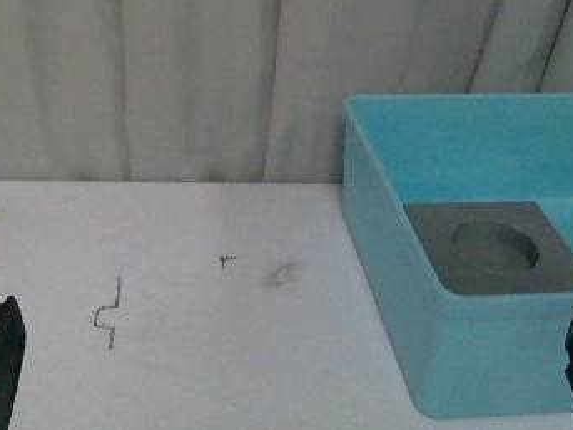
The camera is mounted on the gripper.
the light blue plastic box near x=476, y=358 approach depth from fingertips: 18.2 centimeters
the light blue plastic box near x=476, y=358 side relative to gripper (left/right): right
